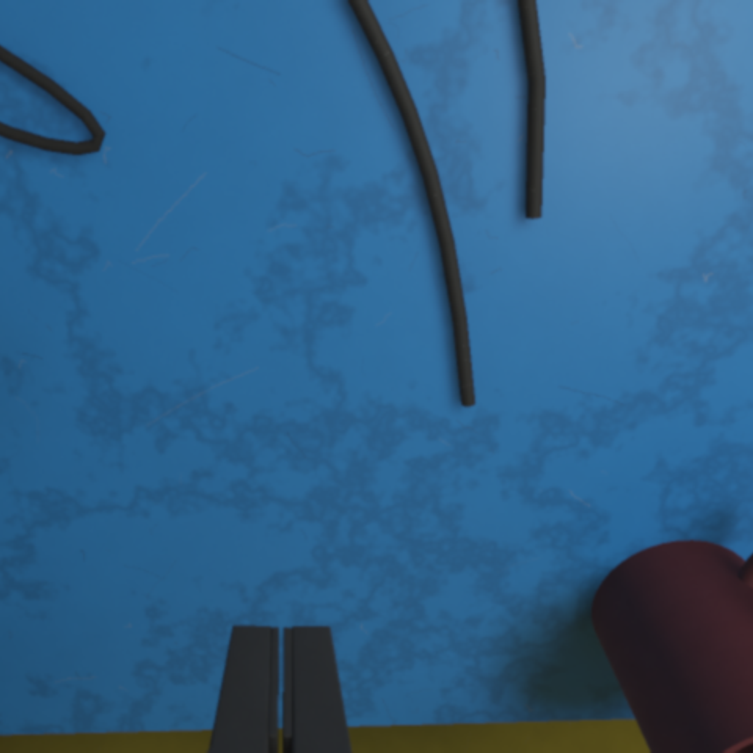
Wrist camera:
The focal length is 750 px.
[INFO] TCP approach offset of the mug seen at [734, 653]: 12.0 centimeters
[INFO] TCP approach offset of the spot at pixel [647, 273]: 19.5 centimeters
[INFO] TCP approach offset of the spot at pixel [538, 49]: 19.2 centimeters
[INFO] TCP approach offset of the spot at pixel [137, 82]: 20.4 centimeters
